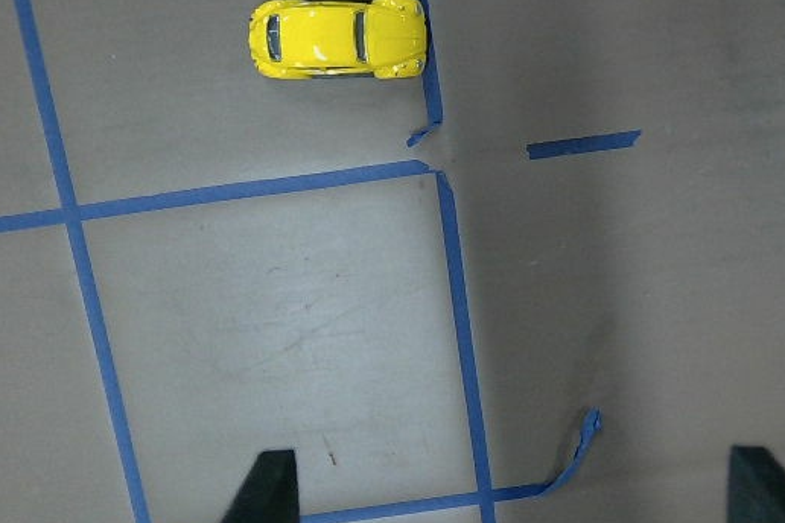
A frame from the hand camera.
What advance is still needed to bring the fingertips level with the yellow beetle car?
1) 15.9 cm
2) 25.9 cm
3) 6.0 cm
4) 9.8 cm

2

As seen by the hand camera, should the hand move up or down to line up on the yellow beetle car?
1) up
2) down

1

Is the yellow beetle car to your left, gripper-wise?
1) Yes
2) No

1

